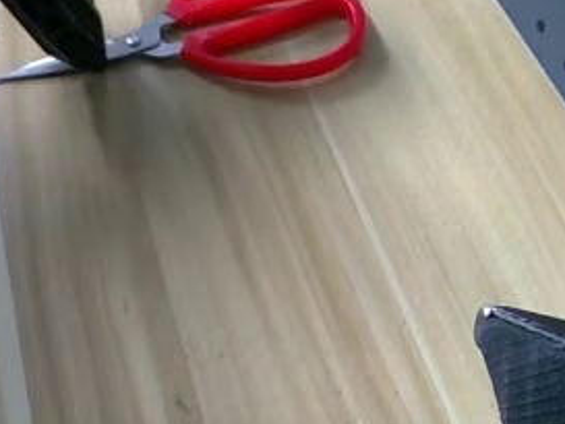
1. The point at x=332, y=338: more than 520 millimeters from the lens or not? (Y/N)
N
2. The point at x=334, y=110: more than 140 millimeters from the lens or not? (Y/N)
Y
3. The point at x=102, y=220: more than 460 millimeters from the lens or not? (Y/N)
N
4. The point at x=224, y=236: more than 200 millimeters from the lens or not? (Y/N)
Y
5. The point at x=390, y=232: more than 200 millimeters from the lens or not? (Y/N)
Y
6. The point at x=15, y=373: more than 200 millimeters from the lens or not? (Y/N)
Y
